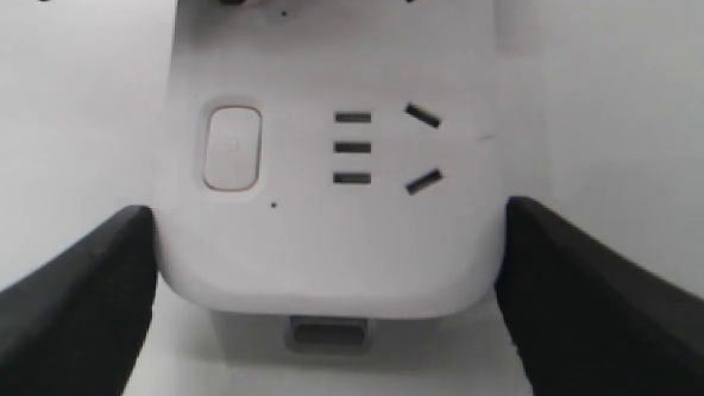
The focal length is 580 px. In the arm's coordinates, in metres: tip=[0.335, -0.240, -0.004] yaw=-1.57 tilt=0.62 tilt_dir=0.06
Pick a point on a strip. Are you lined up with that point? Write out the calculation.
Strip: at (324, 246)
Going straight down, the gripper lands at: (329, 268)
Gap right in the picture ≈ -0.001 m
Gap up in the picture ≈ 0.004 m
Picture right, in the arm's axes = (cos(yaw), sin(yaw)) = (cos(-1.57), sin(-1.57)) = (0.001, -1.000)
Picture up, in the arm's axes = (-sin(yaw), cos(yaw)) = (1.000, 0.001)
Move = gap right · picture right + gap up · picture up = -0.001 · (0.001, -1.000) + 0.004 · (1.000, 0.001) = (0.004, 0.001) m
New position = tip + move = (0.335, -0.240) + (0.004, 0.001) = (0.339, -0.239) m
Length of the move = √(0.004² + 0.001²) = 0.004 m
Lined up (within 0.02 m)? 0.004 < 0.02, so yes
